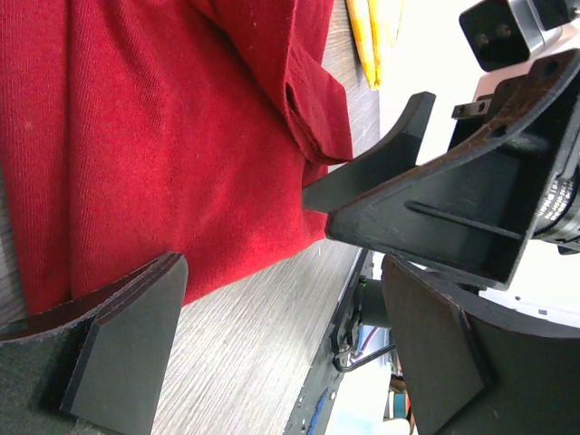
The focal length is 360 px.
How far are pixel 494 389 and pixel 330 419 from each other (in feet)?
1.293

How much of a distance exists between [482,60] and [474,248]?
137 millimetres

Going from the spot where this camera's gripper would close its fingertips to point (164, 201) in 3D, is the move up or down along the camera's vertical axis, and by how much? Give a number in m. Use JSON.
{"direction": "up", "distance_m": 0.025}

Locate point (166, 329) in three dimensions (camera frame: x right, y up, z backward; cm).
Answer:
(-4.4, -3.9, -12.5)

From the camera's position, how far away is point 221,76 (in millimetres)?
162

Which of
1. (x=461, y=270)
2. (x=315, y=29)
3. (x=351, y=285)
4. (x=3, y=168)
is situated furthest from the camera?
(x=351, y=285)

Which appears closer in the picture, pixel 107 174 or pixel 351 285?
pixel 107 174

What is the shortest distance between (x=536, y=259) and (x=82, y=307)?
0.753 m

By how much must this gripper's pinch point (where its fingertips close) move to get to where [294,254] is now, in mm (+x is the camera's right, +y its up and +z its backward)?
(5, -3, -73)

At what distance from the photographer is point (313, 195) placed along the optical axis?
0.243 m

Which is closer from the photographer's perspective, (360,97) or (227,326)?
(227,326)

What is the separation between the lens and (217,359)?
0.194 metres

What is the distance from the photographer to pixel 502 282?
0.148 m

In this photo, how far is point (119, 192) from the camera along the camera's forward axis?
0.376 feet

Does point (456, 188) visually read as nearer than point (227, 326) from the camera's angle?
Yes

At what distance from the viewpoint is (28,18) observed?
0.301 feet

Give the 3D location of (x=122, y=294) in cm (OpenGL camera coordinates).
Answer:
(-4.6, -2.1, -9.8)

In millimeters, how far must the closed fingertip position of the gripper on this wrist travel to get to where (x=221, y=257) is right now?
34

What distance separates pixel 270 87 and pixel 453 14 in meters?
0.527

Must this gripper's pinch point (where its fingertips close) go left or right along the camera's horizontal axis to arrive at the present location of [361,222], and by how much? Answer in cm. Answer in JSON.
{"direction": "right", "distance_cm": 3.3}

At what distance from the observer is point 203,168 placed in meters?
0.156

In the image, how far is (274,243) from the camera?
0.197 m

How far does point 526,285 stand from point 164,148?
29.11 inches

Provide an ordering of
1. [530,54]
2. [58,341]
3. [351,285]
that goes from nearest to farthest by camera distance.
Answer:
[58,341] < [530,54] < [351,285]

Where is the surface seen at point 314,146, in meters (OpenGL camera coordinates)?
(0.015, 0.047, -0.231)

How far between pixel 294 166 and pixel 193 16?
97 millimetres

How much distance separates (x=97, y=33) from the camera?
0.349 feet
